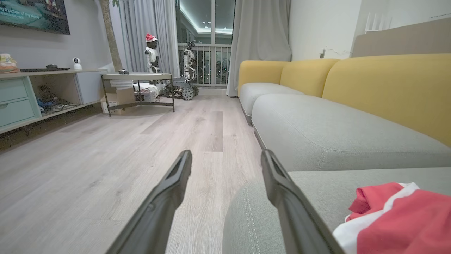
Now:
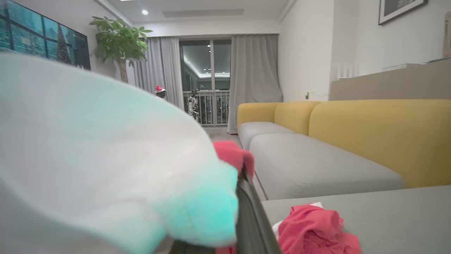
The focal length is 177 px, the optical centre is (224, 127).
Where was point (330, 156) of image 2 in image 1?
[359, 119]
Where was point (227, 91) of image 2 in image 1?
[229, 46]
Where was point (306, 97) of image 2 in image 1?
[321, 56]
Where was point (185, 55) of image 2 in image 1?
[181, 3]
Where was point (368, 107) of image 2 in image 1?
[413, 62]
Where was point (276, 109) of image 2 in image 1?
[283, 69]
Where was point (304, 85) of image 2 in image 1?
[320, 42]
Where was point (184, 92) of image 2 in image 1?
[179, 44]
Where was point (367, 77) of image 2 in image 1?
[406, 29]
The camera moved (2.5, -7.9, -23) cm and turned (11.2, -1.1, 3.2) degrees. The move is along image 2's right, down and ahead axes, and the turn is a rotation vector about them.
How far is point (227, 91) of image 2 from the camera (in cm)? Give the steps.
Same point in image 1: (229, 46)
Lens distortion: small
Without the rotation = (229, 46) rotated by (-11.2, 1.1, -3.2) degrees = (229, 85)
Disparity in y = 85 - 91 = -6 px, too small to triangulate
Depth ≈ 416.3 cm
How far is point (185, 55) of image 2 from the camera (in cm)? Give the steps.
Same point in image 1: (181, 3)
Lens distortion: small
Without the rotation = (181, 3) rotated by (-11.2, 1.1, -3.2) degrees = (184, 51)
Disparity in y = 51 - 55 = -4 px, too small to triangulate
Depth ≈ 414.6 cm
